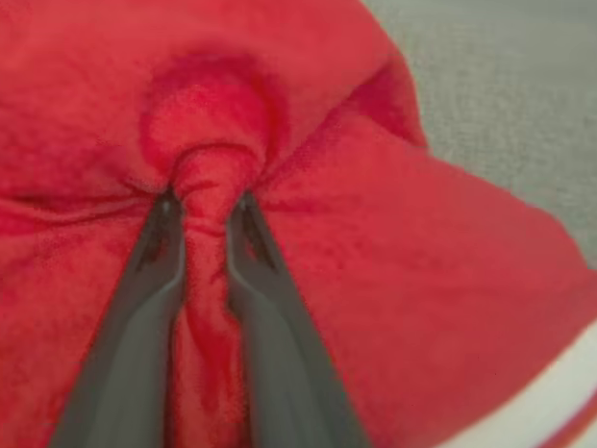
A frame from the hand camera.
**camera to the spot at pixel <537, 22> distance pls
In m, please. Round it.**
~0.20 m

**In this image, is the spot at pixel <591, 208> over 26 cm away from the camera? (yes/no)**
no

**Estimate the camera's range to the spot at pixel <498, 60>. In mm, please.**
~187 mm

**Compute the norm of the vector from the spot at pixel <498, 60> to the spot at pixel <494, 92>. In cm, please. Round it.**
~2 cm

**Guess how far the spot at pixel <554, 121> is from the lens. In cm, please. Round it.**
~17 cm

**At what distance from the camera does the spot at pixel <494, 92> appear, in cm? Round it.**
~18 cm

